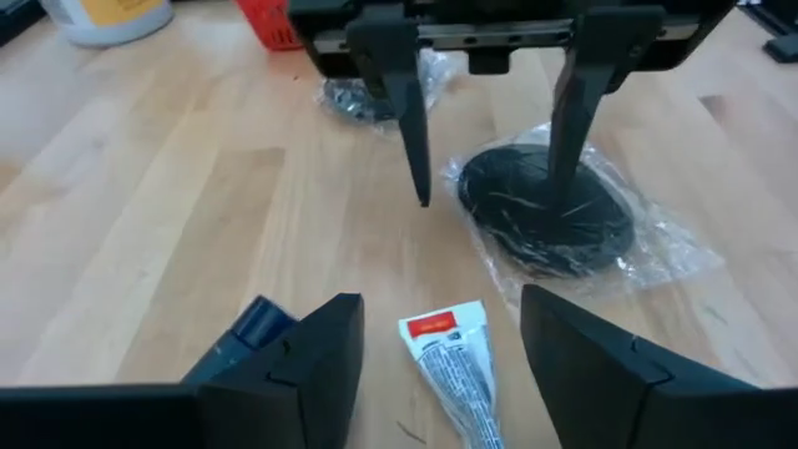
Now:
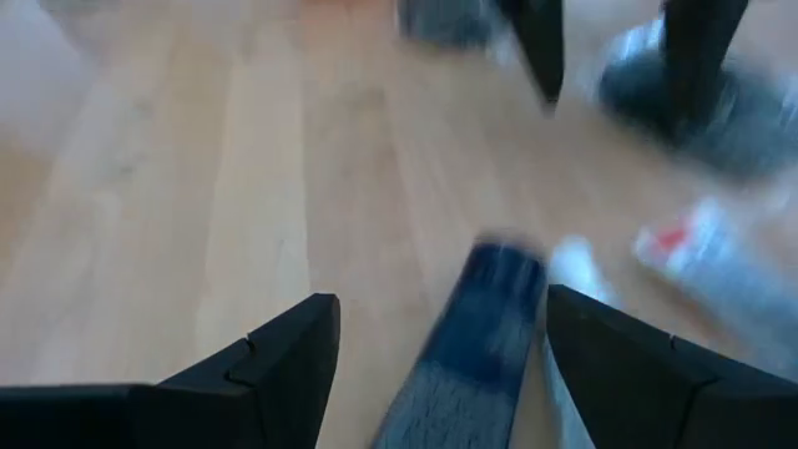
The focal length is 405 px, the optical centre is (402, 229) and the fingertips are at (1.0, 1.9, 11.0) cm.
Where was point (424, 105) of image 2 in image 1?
[310, 171]
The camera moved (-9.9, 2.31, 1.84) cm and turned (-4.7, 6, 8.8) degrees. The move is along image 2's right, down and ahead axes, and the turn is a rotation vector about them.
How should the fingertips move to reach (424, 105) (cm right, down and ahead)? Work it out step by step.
In image 1: (310, 171)
Lens distortion: small
Corrected for the turn = (310, 171) rotated by (4.7, -6, -8.8) degrees = (252, 153)
Shift in x = 252 - 424 = -172 px
Pixels from centre = 252 - 402 = -150 px
Depth = (focal length * move right - pixels from centre * move ahead) / shift = (405 * (-9.9) - (-150) * 1.84) / (-172) = (-4009.5 - (-276)) / (-172) = -3733.5 / (-172) = 21.7 cm
Right of the camera = (x - centre x) * depth / focal length = (424 - 402) * 21.7 / 405 = 1.2 cm
Down from the camera = (y - centre y) * depth / focal length = (105 - 229) * 21.7 / 405 = -6.6 cm
Offset = (right, down, depth) - fingertips = (1.2, -6.6, 21.7) - (1.0, 1.9, 11.0) = (0.2, -8.5, 10.7) cm
Would the fingertips close on that exact spot? no
